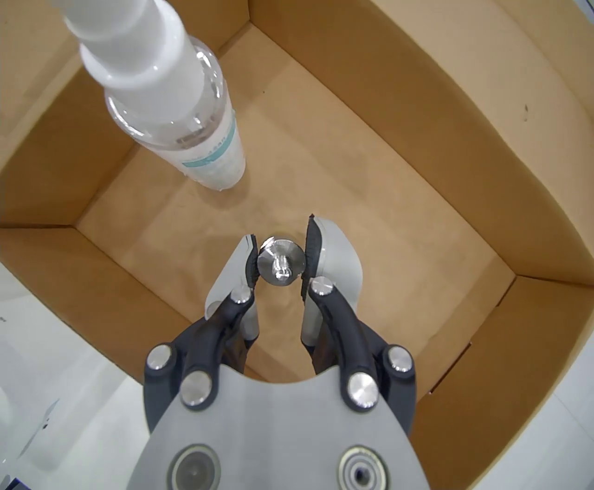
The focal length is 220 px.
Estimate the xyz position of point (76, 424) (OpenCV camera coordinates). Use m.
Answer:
(-0.175, 0.157, 0.165)

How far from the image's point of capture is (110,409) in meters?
0.167

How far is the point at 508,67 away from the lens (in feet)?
0.435

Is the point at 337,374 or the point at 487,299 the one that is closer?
the point at 337,374

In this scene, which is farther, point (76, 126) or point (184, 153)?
point (76, 126)

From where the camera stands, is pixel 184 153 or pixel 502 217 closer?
pixel 184 153

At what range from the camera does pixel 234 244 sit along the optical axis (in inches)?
6.46

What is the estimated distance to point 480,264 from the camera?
18.1 centimetres

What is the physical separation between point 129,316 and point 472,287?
26.0 centimetres

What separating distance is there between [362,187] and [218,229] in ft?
0.375

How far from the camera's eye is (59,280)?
115 mm

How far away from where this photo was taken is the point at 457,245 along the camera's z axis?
179 millimetres

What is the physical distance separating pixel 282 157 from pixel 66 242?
6.18 inches

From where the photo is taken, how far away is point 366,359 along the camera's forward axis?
6.4cm

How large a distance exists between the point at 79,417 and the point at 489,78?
38.1 cm

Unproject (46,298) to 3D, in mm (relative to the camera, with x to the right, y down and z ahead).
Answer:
(-118, 30, 101)

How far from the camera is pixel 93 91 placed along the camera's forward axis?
0.107 metres
